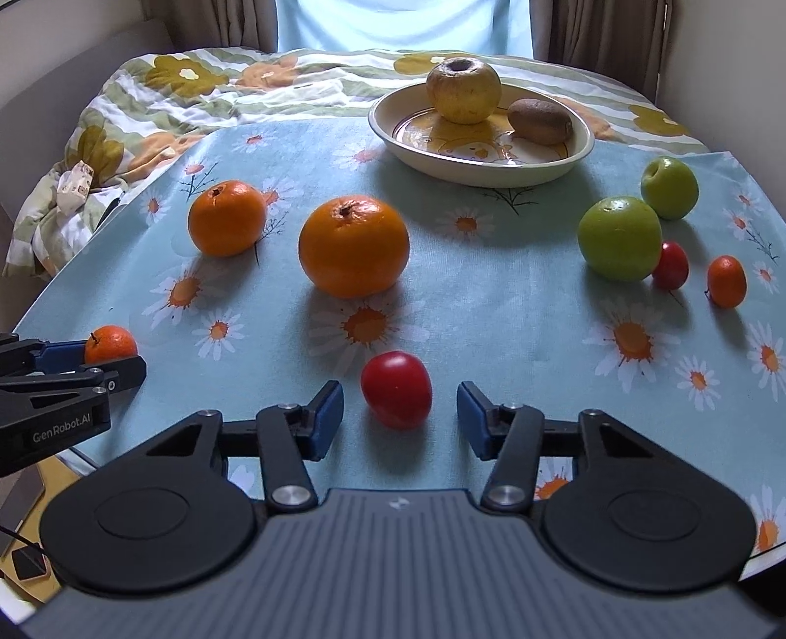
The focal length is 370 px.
Q1. Where along the depth axis is the brown kiwi @ (544, 123), counting from the camera (mm)? Just the number.
A1. 277

Q2. Looking at this photo, what's the depth of the orange @ (353, 247) (mm)? Just the number.
A2. 177

Q3. Looking at this photo, is the green fruit @ (620, 238) or the yellowish apple @ (462, 87) farther from where the picture was taken?
A3. yellowish apple

Q4. What's the grasp width for the orange @ (353, 247) (mm)? Just the number.
A4. 58

